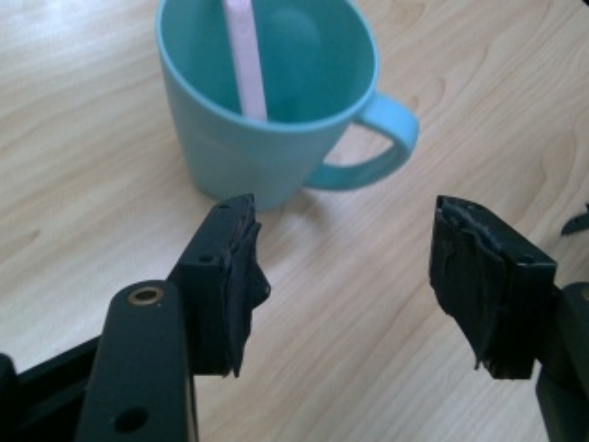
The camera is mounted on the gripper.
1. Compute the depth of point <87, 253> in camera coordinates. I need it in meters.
Somewhere near 0.208 meters.
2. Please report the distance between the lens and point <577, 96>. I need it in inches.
13.3 inches or so.
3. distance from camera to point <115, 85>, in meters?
0.246 meters, roughly.
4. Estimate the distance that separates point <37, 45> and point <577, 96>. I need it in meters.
It's about 0.413 meters.
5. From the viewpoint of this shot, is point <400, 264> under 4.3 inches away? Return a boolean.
false
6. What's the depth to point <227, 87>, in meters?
The depth is 0.220 meters.
